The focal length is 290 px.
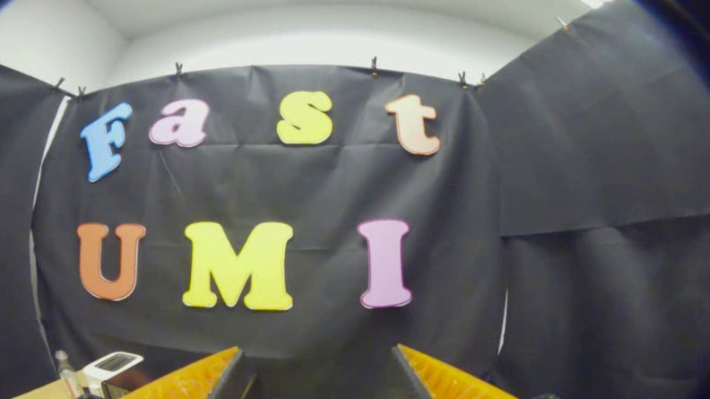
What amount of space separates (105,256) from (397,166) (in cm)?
109.2

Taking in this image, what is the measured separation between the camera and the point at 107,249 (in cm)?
72.0

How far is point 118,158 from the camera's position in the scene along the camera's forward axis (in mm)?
827

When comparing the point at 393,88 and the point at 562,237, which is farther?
the point at 393,88

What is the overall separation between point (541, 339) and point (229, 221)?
107.2cm

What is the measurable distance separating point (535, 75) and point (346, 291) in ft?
3.517

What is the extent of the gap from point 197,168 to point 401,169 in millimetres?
685

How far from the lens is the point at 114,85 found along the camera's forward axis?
0.939 m

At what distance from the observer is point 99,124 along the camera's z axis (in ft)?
2.763

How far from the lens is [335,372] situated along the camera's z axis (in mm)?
725

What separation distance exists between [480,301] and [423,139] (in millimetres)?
660

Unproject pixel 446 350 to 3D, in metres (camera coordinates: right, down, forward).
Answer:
(0.316, 0.541, 0.780)

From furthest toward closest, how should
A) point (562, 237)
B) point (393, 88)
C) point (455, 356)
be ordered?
point (393, 88) > point (455, 356) > point (562, 237)

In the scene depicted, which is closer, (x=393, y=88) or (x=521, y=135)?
(x=521, y=135)

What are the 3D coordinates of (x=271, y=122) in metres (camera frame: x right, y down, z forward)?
(-0.284, -0.319, 0.956)

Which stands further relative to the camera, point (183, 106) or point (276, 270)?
point (183, 106)

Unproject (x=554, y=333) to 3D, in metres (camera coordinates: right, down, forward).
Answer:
(0.603, 0.407, 0.595)

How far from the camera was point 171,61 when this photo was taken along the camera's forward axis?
100.0cm

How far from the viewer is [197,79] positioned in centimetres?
96.8

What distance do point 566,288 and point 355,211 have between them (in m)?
0.709

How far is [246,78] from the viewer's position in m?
0.989

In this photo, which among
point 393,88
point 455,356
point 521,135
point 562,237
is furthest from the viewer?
point 393,88

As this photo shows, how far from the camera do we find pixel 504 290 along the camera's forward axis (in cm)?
85.3
